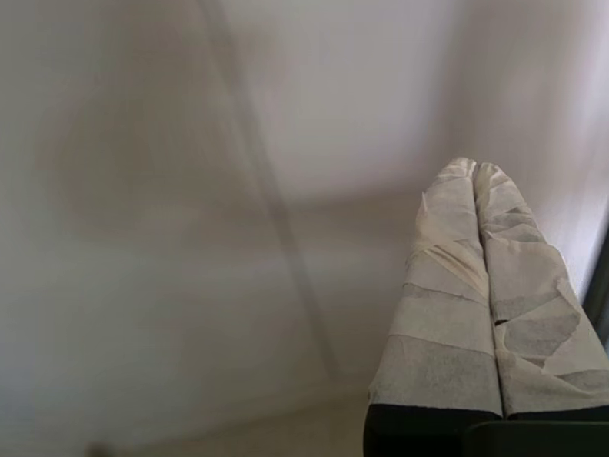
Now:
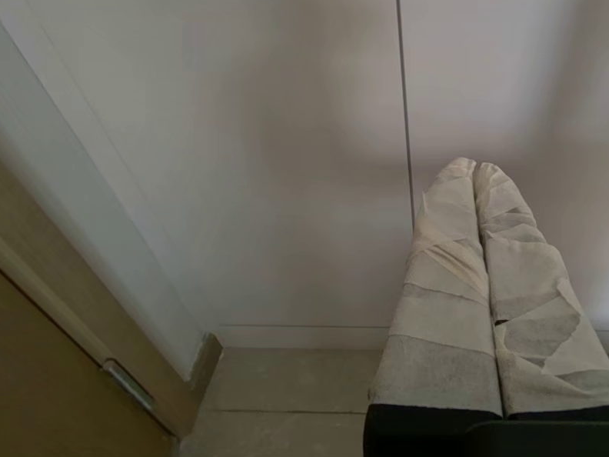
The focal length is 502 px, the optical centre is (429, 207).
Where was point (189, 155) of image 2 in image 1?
[8, 261]
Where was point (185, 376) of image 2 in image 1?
out of view
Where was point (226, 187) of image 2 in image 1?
[68, 286]
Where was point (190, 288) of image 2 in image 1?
[52, 403]
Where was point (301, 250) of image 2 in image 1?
[181, 333]
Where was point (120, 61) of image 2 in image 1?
out of view
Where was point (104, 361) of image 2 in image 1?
out of view
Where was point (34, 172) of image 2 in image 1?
out of view
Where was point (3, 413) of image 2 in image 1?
out of view
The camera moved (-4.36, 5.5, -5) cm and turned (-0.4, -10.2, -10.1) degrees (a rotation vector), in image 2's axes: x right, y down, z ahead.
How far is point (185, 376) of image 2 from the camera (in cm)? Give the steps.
In image 1: out of view, so can't triangulate
Depth by eye ≈ 92.9 cm
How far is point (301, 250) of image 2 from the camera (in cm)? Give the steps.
In image 1: (181, 333)
Lens distortion: small
Corrected for the turn = (181, 333) rotated by (0.4, 10.2, 10.1) degrees = (268, 286)
Disparity in y = 286 - 250 = 36 px
Pixels from centre = 286 - 207 = 79 px
Depth = (focal length · move down - pixels from centre · move ahead) / disparity = (502 · 5.5 - 79 · (-5)) / 36 = (2761 - (-395)) / 36 = 3156 / 36 = 87.7 cm
